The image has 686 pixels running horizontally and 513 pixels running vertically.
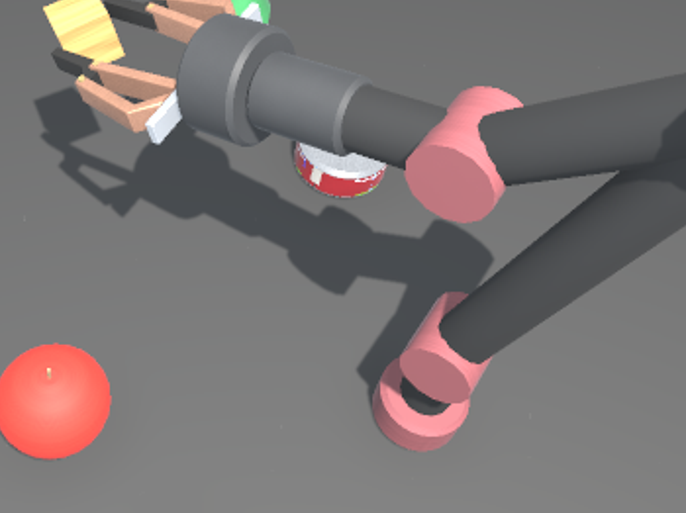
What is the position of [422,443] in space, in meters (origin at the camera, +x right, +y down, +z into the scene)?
(0.058, 0.137, 0.664)

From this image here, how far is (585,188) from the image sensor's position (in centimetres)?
87.0

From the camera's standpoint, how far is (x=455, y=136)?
45.9cm

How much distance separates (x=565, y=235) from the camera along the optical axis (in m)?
0.476

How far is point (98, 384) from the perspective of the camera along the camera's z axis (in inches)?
23.43

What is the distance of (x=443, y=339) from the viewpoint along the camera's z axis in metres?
0.588

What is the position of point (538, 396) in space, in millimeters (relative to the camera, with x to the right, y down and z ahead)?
(155, 111, 728)

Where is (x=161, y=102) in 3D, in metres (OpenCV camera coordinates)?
(-0.110, -0.094, 0.528)

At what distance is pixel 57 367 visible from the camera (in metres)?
0.583

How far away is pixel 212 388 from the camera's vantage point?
675 millimetres

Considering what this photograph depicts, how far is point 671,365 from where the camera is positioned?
771 millimetres

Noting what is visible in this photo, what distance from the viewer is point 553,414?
2.368 ft
